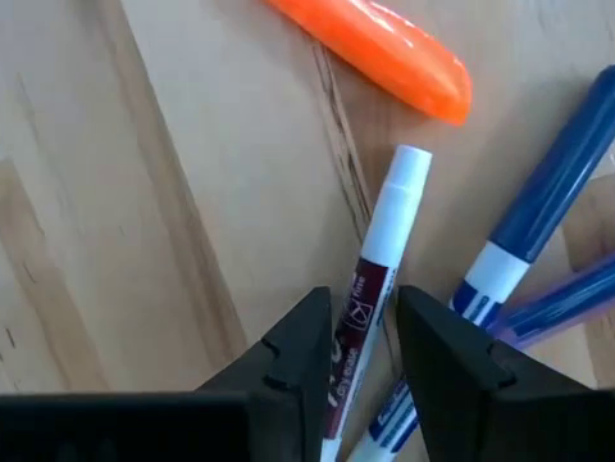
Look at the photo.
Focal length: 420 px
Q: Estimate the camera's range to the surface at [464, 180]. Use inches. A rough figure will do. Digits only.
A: 4
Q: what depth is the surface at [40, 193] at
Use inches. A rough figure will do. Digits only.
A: 4
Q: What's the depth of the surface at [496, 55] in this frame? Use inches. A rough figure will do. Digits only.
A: 4
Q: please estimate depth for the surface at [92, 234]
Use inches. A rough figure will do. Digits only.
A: 4
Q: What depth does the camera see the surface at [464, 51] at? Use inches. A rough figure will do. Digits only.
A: 4
